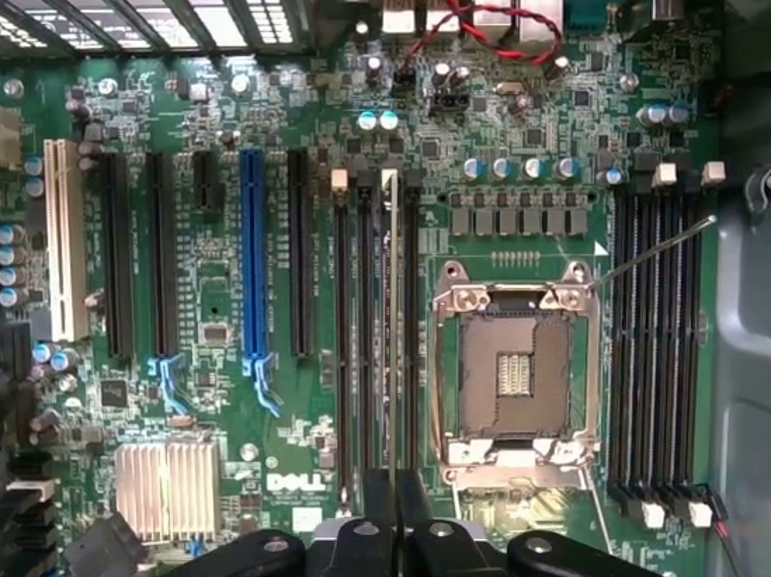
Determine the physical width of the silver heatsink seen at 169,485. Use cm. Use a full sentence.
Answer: The estimated width of the silver heatsink seen at 169,485 is 4.6 centimeters.
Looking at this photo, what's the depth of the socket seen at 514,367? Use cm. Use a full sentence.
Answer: Relative to the camera, the socket seen at 514,367 sits at a depth of 25.1 centimeters.
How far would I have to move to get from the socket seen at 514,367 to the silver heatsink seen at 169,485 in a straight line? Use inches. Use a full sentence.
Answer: The distance from the socket seen at 514,367 to the silver heatsink seen at 169,485 is 6.5 inches.
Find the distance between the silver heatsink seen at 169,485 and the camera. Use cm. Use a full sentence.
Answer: In camera coordinates, the silver heatsink seen at 169,485 has a depth of 24.6 centimeters.
